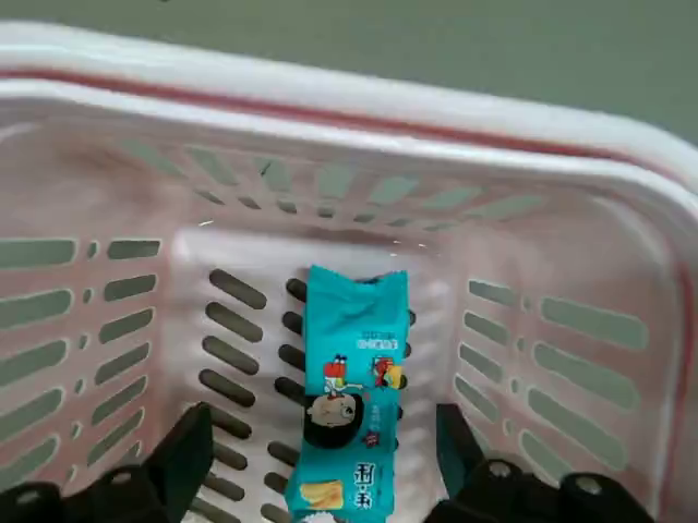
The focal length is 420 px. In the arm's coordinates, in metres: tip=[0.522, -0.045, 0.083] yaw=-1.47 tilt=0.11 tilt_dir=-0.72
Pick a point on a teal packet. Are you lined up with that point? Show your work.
Teal packet: at (354, 320)
Going straight down, the gripper lands at: (325, 377)
Gap right in the image ≈ 0.014 m
Gap up in the image ≈ 0.025 m
Image right, in the arm's axes = (cos(yaw), sin(yaw)) = (cos(-1.47), sin(-1.47)) = (0.101, -0.995)
Image up, in the arm's axes = (-sin(yaw), cos(yaw)) = (0.995, 0.101)
Move = gap right × image right + gap up × image up = 0.014 × (0.101, -0.995) + 0.025 × (0.995, 0.101) = (0.026, -0.011) m
New position = tip + move = (0.522, -0.045) + (0.026, -0.011) = (0.548, -0.056) m
Length of the move = √(0.026² + (-0.011)²) = 0.028 m
Lined up (within 0.02 m)? 0.028 ≥ 0.02, so no
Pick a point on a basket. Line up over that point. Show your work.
Basket: at (110, 318)
Going straight down, the gripper lands at: (325, 377)
Gap right in the image ≈ -0.086 m
Gap up in the image ≈ 0.032 m
Image right, in the arm's axes = (cos(yaw), sin(yaw)) = (cos(-1.47), sin(-1.47)) = (0.101, -0.995)
Image up, in the arm's axes = (-sin(yaw), cos(yaw)) = (0.995, 0.101)
Move = gap right × image right + gap up × image up = -0.086 × (0.101, -0.995) + 0.032 × (0.995, 0.101) = (0.023, 0.089) m
New position = tip + move = (0.522, -0.045) + (0.023, 0.089) = (0.545, 0.044) m
Length of the move = √(0.023² + 0.089²) = 0.092 m
Already lined up (within 0.02 m)? 0.092 ≥ 0.02, so no
